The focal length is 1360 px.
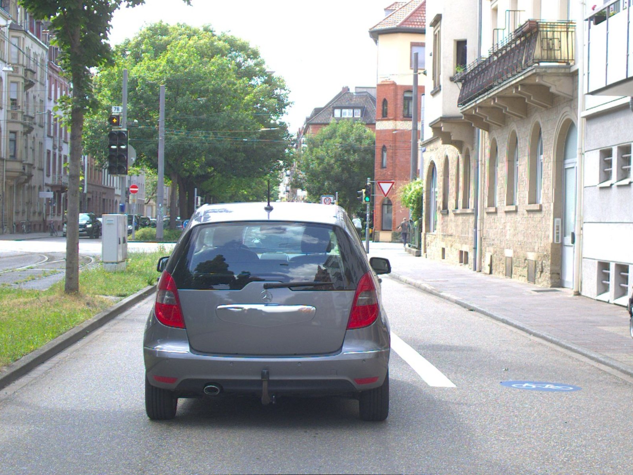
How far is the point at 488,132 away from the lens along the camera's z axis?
40123 mm

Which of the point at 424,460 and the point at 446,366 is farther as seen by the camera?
the point at 446,366

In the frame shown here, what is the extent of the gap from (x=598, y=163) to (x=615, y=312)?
4.87m

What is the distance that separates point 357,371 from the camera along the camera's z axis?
9090 mm

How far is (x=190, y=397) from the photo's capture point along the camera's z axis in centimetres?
899

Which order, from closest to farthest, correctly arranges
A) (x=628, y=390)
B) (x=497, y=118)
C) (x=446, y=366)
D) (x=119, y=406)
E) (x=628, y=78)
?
(x=119, y=406)
(x=628, y=390)
(x=446, y=366)
(x=628, y=78)
(x=497, y=118)

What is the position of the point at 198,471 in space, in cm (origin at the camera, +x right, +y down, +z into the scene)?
(-70, 138, 805)

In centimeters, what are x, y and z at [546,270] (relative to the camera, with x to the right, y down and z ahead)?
(529, 75, 3127)

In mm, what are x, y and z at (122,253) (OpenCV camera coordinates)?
(-4495, 366, 31291)

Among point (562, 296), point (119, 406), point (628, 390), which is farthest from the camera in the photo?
point (562, 296)

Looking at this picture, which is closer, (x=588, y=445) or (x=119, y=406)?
(x=588, y=445)

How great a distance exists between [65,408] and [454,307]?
569 inches

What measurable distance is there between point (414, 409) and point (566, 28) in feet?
59.7

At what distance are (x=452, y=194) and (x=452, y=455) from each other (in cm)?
4055

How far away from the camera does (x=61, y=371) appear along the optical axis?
510 inches

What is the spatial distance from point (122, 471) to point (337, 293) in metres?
1.98

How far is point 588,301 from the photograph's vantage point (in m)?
25.4

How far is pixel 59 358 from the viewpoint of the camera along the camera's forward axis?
46.2ft

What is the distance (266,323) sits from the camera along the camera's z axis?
9.09 m

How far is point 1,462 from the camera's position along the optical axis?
324 inches

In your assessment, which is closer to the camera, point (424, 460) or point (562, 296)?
point (424, 460)

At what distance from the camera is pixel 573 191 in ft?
96.4

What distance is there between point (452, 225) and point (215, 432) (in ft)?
130
